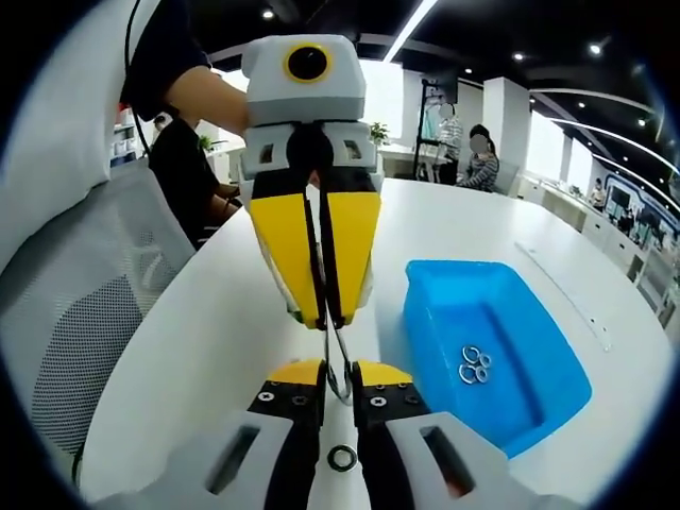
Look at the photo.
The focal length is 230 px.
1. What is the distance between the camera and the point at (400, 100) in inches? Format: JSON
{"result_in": 134.5}
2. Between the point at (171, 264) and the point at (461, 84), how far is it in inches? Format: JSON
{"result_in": 203.5}
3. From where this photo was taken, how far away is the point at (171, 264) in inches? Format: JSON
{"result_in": 10.0}
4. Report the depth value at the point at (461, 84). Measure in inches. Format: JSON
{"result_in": 116.8}
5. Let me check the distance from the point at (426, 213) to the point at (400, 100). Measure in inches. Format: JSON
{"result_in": 169.0}
